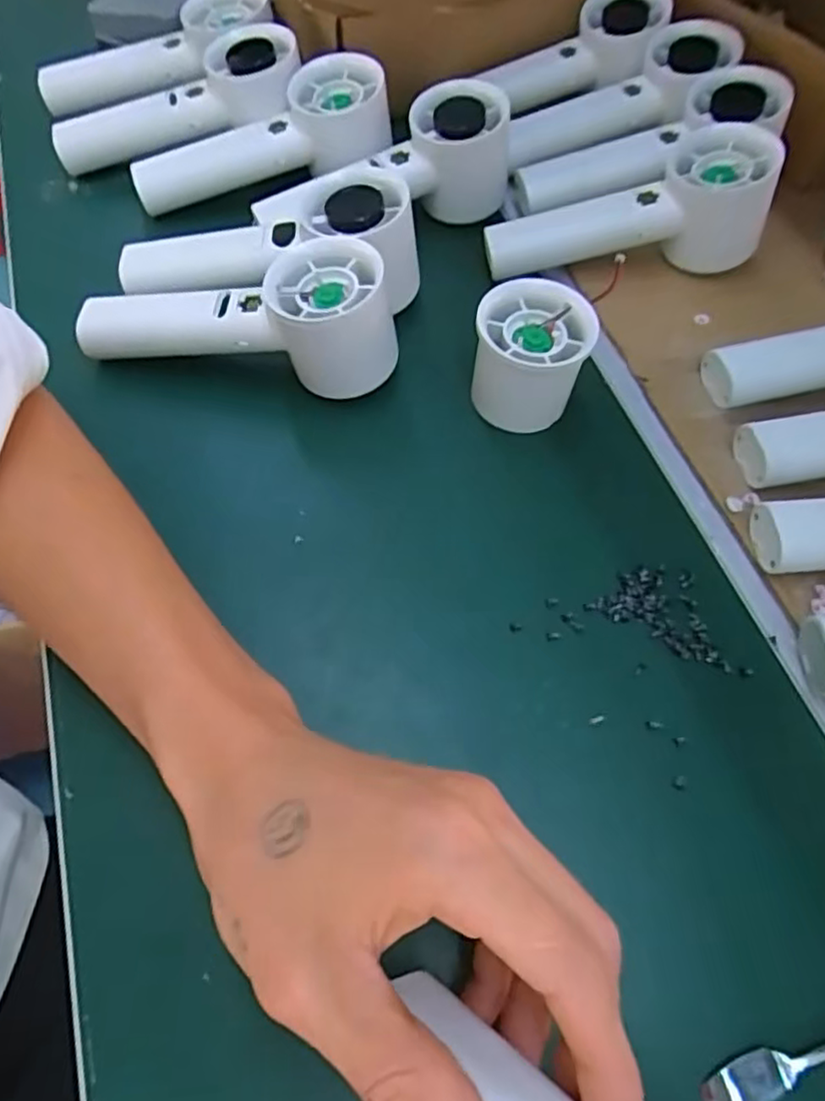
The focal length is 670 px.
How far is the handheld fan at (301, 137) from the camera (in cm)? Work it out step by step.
Edge pixels: (133, 186), (386, 90)
Physical size ≈ 16.3 cm
Size in pixels = √((386 - 133)² + (186 - 90)²) = 271 px
Distance from the camera = focal length · physical size / size in pixels = 670 · 16.3 / 271 = 40.3 cm
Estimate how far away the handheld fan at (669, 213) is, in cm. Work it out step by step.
Edge pixels: (494, 281), (783, 147)
Physical size ≈ 18.0 cm
Size in pixels = √((783 - 494)² + (281 - 147)²) = 319 px
Distance from the camera = focal length · physical size / size in pixels = 670 · 18.0 / 319 = 37.8 cm
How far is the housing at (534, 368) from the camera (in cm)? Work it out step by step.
Edge pixels: (534, 277), (534, 433)
Physical size ≈ 7.8 cm
Size in pixels = 433 - 277 = 156 px
Distance from the camera = focal length · physical size / size in pixels = 670 · 7.8 / 156 = 33.5 cm
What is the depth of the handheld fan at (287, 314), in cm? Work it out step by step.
Edge pixels: (84, 355), (388, 298)
Physical size ≈ 15.4 cm
Size in pixels = √((388 - 84)² + (355 - 298)²) = 309 px
Distance from the camera = focal length · physical size / size in pixels = 670 · 15.4 / 309 = 33.4 cm
